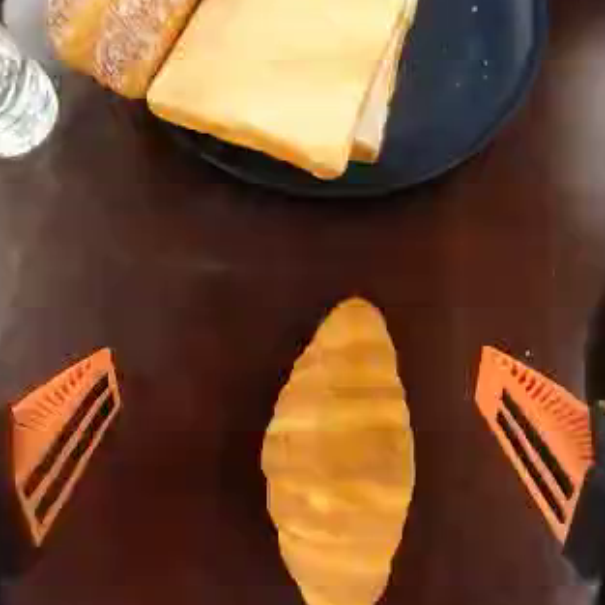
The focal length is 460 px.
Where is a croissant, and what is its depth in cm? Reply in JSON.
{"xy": [337, 449], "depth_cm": 18.7}
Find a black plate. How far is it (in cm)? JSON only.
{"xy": [474, 47], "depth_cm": 27.9}
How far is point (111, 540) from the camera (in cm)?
21.7
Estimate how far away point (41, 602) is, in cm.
21.1
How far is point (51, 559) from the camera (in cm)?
21.6
